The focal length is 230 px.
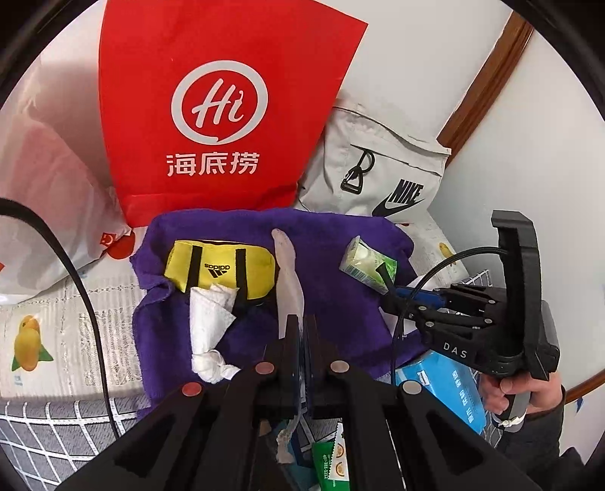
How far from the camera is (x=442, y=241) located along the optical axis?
47.8 centimetres

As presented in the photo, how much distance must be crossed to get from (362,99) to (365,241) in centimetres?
20.7

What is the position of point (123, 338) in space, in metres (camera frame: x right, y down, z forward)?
(-0.171, 0.074, 0.171)

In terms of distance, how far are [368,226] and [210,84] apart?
28.0 cm

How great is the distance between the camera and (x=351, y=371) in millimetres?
71

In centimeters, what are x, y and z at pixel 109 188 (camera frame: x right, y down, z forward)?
(-22.2, -8.7, 19.4)

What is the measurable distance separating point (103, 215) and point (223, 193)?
0.501 ft

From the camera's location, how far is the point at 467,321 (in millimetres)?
144

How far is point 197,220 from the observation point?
23.5 cm

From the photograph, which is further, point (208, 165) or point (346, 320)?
point (346, 320)

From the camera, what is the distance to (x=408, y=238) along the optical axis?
337 millimetres

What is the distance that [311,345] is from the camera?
0.085 meters

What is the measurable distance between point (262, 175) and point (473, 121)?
0.621m

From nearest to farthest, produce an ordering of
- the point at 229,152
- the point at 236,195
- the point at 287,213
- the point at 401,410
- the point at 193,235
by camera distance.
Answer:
the point at 401,410 < the point at 229,152 < the point at 193,235 < the point at 236,195 < the point at 287,213

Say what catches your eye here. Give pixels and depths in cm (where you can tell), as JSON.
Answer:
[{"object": "crumpled white tissue", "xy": [208, 324], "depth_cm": 17.4}, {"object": "blue box", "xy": [449, 385], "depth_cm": 19.4}, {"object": "white plastic bag", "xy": [46, 197]}, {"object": "red paper bag", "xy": [223, 106], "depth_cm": 15.9}, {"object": "purple towel", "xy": [332, 318], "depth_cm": 25.8}]

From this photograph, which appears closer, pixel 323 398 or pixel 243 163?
pixel 323 398

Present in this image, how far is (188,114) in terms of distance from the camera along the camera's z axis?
15.3cm

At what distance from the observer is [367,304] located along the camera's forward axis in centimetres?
28.6
